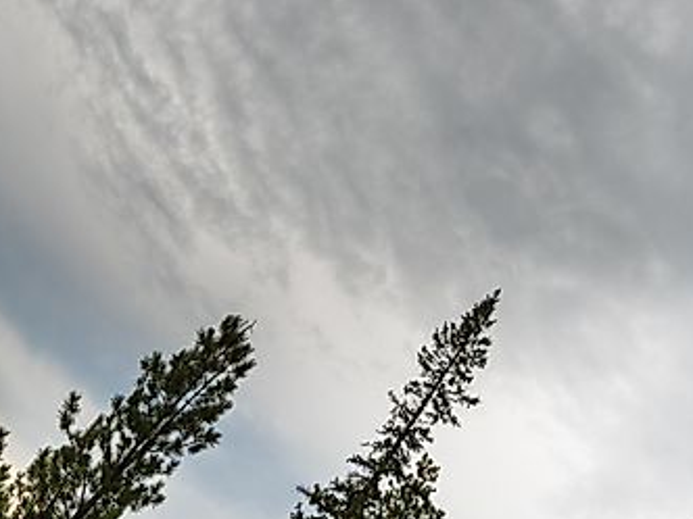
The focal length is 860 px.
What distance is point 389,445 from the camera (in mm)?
21561

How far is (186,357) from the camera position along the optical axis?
654 inches

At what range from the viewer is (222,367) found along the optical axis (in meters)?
16.8

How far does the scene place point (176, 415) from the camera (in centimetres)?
1633

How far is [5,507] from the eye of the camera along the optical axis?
1425cm

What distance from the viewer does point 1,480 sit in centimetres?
1420

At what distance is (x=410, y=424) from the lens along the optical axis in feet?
71.5

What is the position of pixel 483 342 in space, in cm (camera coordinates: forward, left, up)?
(2258, -364, -211)

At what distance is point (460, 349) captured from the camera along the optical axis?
22619mm

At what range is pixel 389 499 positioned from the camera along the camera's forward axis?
21.0 meters
